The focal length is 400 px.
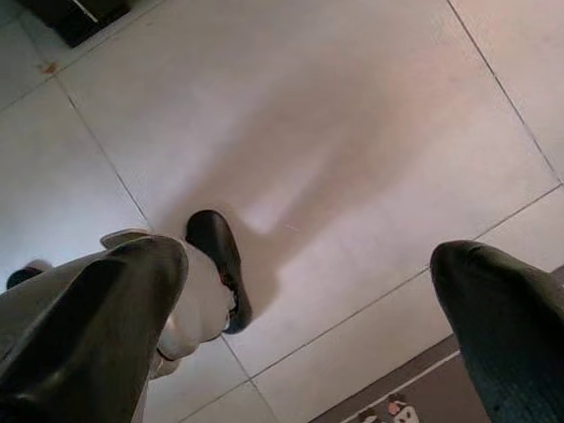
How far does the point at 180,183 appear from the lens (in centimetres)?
61.8

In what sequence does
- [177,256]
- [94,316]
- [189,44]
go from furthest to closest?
1. [189,44]
2. [177,256]
3. [94,316]

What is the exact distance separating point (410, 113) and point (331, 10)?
7.74 inches

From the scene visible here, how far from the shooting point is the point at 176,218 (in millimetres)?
622

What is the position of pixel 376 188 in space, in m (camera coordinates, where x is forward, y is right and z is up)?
(0.621, 0.145, 0.035)

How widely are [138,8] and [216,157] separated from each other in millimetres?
254

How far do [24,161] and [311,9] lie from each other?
50.5 centimetres

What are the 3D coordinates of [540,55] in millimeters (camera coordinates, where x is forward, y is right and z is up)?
(621, 400, 241)

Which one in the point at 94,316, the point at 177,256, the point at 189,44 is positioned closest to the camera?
the point at 94,316

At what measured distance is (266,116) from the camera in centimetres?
60.9

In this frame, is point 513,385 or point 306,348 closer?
point 513,385

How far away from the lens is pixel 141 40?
60.2 cm

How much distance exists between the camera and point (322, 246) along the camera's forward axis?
0.63 meters

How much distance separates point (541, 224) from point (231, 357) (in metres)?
0.54

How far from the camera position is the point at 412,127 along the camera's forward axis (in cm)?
61.5

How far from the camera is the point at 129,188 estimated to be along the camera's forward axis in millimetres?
619

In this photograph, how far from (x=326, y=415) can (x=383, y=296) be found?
215 mm

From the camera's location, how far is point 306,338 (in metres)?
0.64

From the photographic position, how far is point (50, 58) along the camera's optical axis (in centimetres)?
60.5

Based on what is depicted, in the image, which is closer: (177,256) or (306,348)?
(177,256)

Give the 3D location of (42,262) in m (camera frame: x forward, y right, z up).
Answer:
(0.624, -0.386, -0.083)

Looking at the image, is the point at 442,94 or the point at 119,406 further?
the point at 442,94

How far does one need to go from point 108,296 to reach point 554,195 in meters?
0.72
